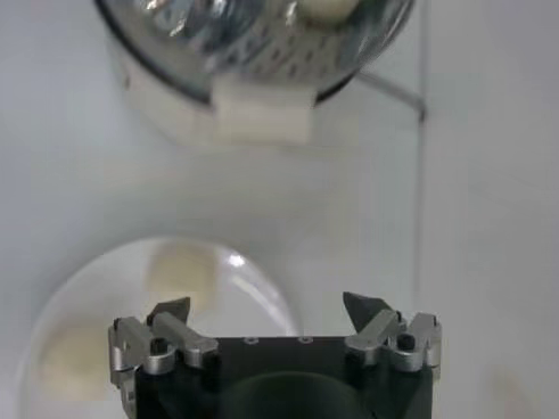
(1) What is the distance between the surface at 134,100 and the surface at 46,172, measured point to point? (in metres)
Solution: 0.134
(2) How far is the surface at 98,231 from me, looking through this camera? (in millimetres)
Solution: 424
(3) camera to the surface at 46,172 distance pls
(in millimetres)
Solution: 414
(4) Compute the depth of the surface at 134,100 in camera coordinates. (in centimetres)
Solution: 44.7
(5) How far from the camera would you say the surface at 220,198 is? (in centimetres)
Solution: 47.8
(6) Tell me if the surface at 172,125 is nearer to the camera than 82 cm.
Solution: yep
